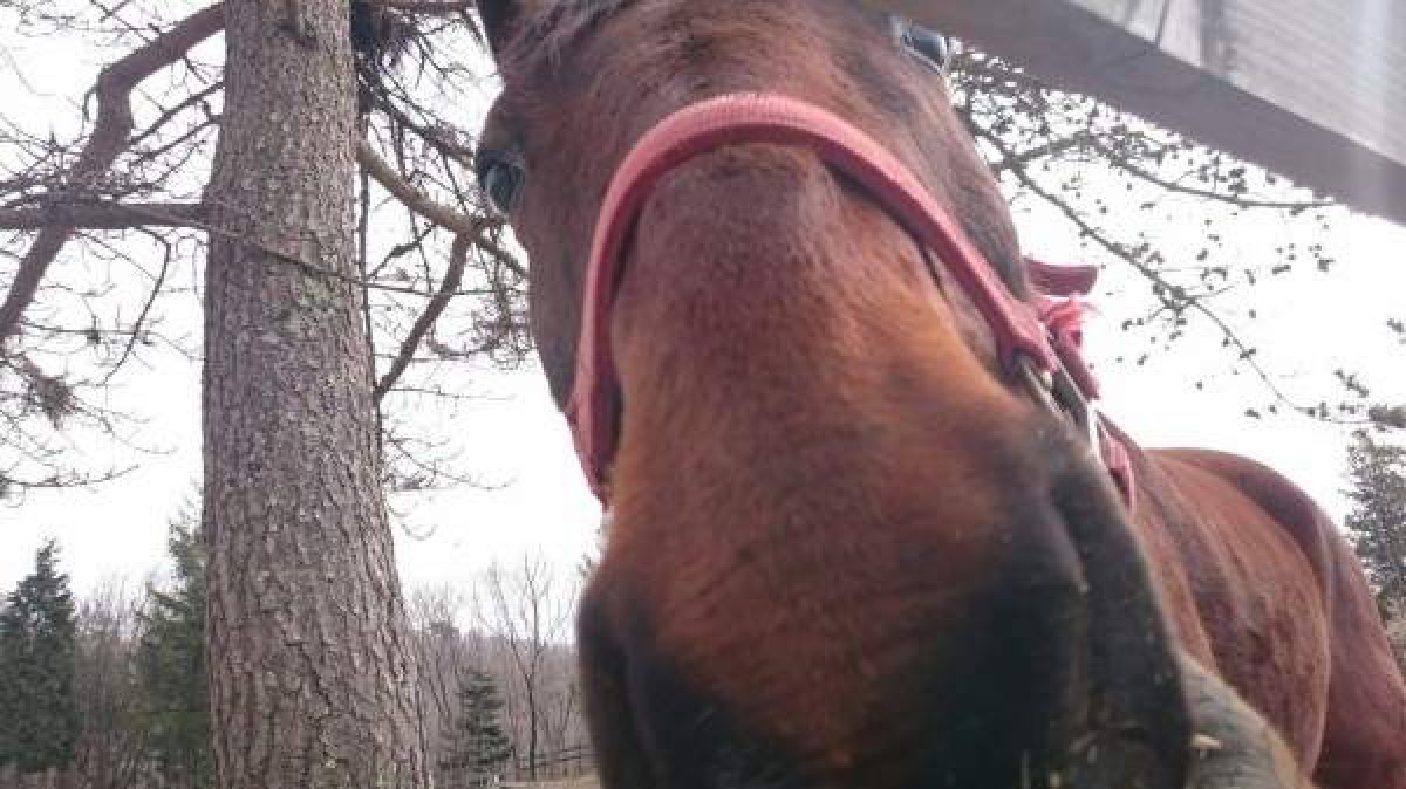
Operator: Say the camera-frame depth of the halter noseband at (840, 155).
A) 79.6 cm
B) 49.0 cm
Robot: B)
